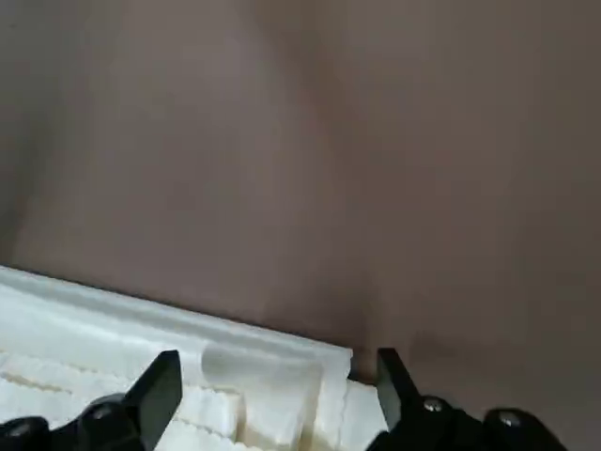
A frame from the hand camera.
Q: Of the point at (267, 135) and the point at (538, 198), which has the smaller depth? Tell me briefly.
A: The point at (538, 198), it seems.
Q: Determine whether the point at (280, 367) or the point at (297, 109) is closer to the camera. Tell me briefly.
A: Closer: the point at (280, 367)
Q: Find out if the point at (261, 417) is farther than 30 cm from the camera
A: No
Q: Guess how far the point at (230, 49) is from the lens. (in cm) Tell me briefly.
A: 21.5 cm from the camera.
Q: How far is the point at (230, 49) to the point at (280, 367), in cm? Answer in a sentence.
A: My estimate is 18.0 cm.
Q: How far is the point at (450, 347) from where the picture was taken, in cm? Tell me briefly.
A: Maybe 16.0 cm.
Q: Tell me the distance between the point at (450, 347) and the point at (297, 109). (in cm) Tell me briefly.
A: Estimated: 14.1 cm.
